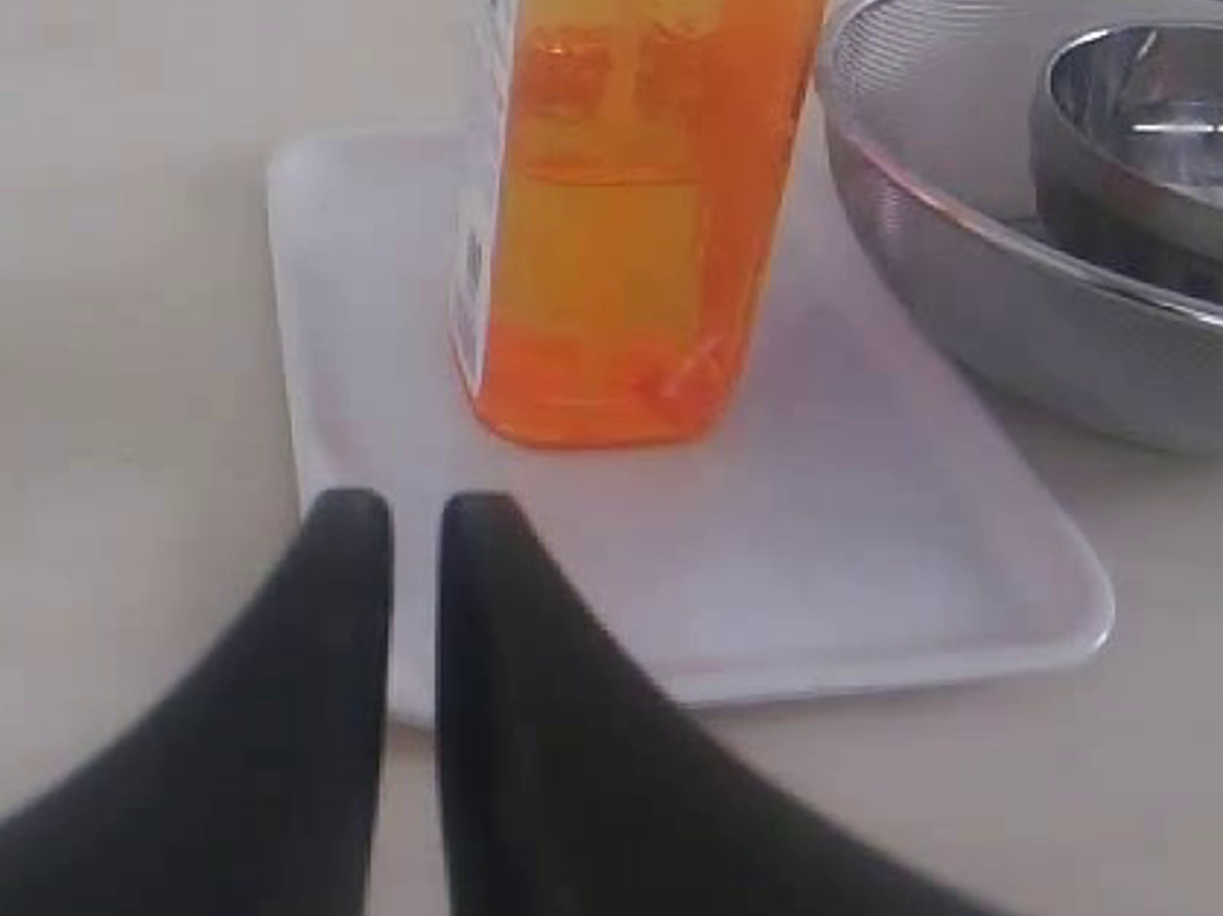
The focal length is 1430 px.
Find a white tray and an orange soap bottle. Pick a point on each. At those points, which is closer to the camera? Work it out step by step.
White tray: pixel (882, 535), depth: about 37.7 cm
Orange soap bottle: pixel (664, 65), depth: about 33.0 cm
Depths: 33.0 < 37.7
Closer: orange soap bottle
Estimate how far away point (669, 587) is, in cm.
35.9
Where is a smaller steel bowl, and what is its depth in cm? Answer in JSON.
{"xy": [1204, 153], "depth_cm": 47.2}
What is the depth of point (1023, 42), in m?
0.503
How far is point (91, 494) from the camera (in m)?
0.379
